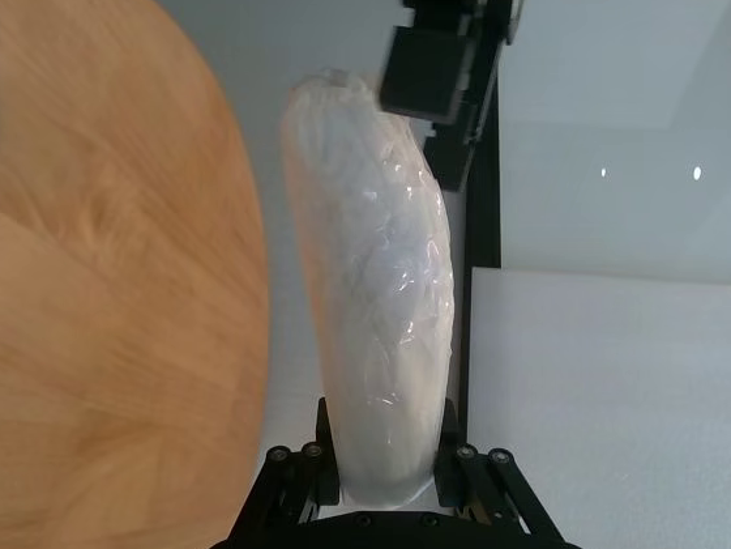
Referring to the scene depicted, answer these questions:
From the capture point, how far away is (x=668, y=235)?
2.595 ft

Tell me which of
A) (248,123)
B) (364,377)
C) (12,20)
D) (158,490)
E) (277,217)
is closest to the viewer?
(364,377)

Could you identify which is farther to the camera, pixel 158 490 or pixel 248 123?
pixel 248 123

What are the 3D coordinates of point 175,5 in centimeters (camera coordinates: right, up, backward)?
(-44.0, 62.1, -117.5)

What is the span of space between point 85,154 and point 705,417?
2.272 ft

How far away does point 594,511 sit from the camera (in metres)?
0.560

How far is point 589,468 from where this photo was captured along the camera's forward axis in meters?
0.586

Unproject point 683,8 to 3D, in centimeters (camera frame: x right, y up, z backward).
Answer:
(69.3, 58.0, -113.8)

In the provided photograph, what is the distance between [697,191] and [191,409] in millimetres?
831

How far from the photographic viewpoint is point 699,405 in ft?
2.045

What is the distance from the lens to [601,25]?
3.682 ft

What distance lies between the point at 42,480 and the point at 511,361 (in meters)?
0.540

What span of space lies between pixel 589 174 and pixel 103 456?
2.708 feet

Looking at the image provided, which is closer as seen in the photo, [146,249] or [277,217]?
[146,249]

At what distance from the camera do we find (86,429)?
306mm

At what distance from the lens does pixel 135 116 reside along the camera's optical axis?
1.098 feet

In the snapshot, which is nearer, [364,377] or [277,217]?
[364,377]

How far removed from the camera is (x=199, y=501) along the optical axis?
0.473 meters

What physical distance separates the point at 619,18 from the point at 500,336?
2.824 feet

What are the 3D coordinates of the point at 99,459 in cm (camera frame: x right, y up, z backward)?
(-16.9, -11.8, -32.0)

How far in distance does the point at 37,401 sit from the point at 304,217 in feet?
0.716

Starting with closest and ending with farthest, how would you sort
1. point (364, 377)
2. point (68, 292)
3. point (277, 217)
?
point (364, 377), point (68, 292), point (277, 217)

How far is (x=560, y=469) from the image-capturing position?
58.7 centimetres
